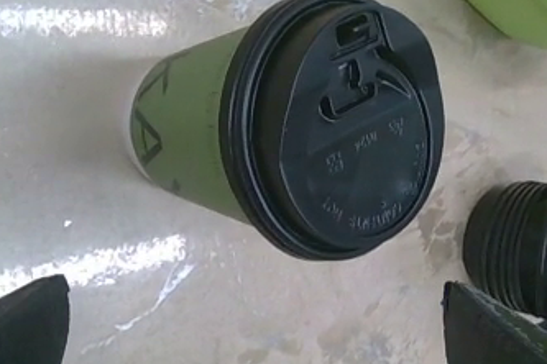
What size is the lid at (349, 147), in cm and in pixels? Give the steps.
Real size ≈ 8.0 cm
Edge pixels: (327, 4), (366, 250)
Apparent size = √((366 − 327)² + (250 − 4)²) = 249 px
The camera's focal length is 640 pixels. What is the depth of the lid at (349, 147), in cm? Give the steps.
Distance from the camera = focal length × real size / apparent size = 640 × 8.0 / 249 = 20.6 cm
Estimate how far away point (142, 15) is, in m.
0.28
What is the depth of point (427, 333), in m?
0.43
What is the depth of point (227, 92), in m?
0.19
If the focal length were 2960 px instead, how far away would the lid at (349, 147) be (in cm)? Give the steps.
Distance from the camera = focal length × real size / apparent size = 2960 × 8.0 / 249 = 95.1 cm
